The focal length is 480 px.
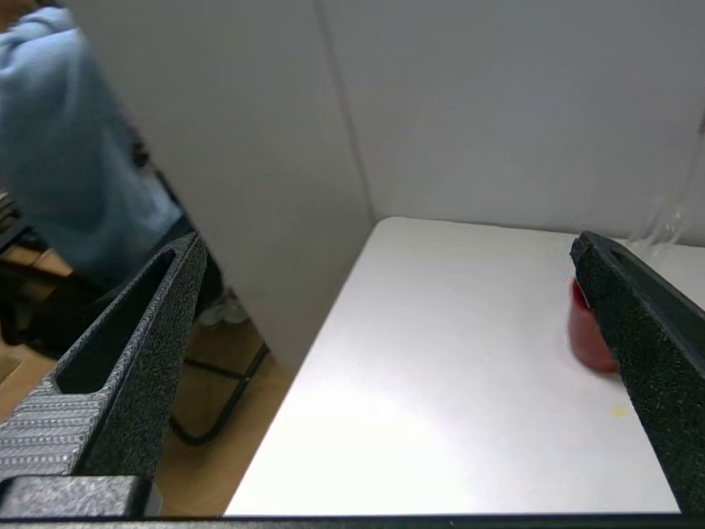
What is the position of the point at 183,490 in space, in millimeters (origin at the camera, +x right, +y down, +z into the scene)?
(-514, 685, 1437)

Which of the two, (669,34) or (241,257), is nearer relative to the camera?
(669,34)

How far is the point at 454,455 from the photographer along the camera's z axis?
470 millimetres

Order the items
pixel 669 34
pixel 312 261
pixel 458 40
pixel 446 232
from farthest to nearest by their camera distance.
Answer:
pixel 312 261 > pixel 446 232 > pixel 458 40 > pixel 669 34

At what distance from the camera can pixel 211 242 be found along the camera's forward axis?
1037mm

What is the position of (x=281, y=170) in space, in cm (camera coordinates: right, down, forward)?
(-11.6, -15.4, 78.0)

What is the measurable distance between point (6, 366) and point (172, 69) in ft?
7.021

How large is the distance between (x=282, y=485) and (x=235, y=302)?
1.335 m

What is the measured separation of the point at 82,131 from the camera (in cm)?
87.2

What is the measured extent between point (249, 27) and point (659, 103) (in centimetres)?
48.5

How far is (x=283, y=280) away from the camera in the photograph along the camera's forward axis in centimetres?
102.9

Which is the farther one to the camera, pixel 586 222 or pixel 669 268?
pixel 586 222

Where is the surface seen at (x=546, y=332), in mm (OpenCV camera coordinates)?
(222, 78, 541)

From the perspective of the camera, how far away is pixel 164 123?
80.5cm

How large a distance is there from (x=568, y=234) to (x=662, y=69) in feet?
0.762

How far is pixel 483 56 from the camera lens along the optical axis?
0.517 meters

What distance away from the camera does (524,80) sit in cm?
51.7

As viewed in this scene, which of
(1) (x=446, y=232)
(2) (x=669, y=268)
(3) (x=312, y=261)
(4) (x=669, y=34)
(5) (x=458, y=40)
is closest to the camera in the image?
(4) (x=669, y=34)

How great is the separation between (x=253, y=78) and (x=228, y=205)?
30.5cm

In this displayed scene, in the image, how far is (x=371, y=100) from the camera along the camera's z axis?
613 millimetres

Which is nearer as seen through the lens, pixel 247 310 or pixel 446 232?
pixel 446 232

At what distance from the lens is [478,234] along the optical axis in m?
0.675

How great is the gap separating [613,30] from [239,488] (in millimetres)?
592
